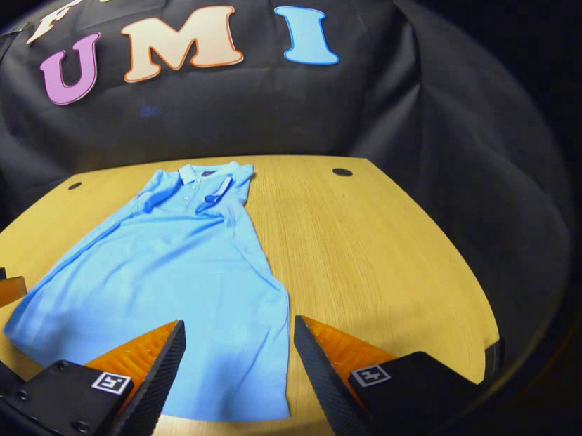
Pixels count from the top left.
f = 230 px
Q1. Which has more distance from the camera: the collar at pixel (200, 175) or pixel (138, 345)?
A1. It would be the collar at pixel (200, 175).

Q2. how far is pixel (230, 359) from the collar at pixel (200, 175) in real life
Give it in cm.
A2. I'd say 48.4 centimetres.

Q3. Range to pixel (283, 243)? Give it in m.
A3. Looks like 0.334 metres.

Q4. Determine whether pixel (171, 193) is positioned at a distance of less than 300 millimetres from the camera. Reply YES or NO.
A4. NO

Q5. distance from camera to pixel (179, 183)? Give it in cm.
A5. The camera is 46.4 centimetres from pixel (179, 183).

